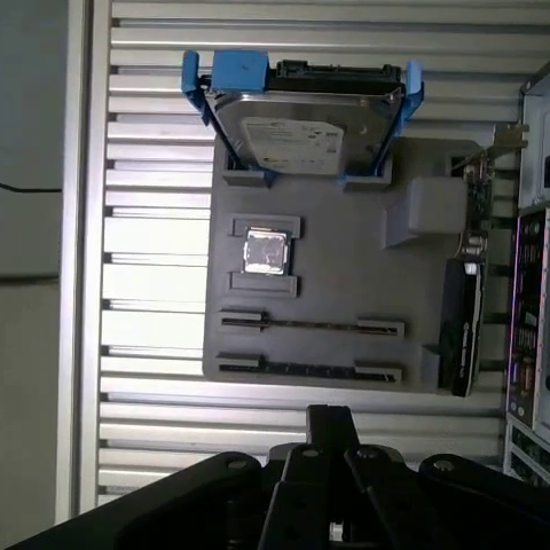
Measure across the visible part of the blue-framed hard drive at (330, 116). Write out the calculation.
Actual span ≈ 11.2 cm
Edge pixels: (196, 107), (405, 122)
Apparent span = sqrt((405 - 196)^2 + (122 - 107)^2) = 210 px
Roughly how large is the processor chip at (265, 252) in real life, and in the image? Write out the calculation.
Actual span ≈ 3.4 cm
Edge pixels: (264, 273), (267, 229)
Apparent span = sqrt((267 - 264)^2 + (273 - 229)^2) = 44 px
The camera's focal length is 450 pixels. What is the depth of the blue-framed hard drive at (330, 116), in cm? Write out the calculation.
Depth = focal length * actual span / apparent span = 450 * 11.2 / 210 = 24.0 cm
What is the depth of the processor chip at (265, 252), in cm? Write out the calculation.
Depth = focal length * actual span / apparent span = 450 * 3.4 / 44 = 34.8 cm
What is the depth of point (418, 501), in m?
0.088
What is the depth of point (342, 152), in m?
0.298
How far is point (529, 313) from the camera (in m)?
0.332
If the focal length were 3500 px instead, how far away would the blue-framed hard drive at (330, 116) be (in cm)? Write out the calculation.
Depth = focal length * actual span / apparent span = 3500 * 11.2 / 210 = 186.7 cm
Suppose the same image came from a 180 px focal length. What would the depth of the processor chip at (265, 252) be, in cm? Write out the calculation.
Depth = focal length * actual span / apparent span = 180 * 3.4 / 44 = 13.9 cm
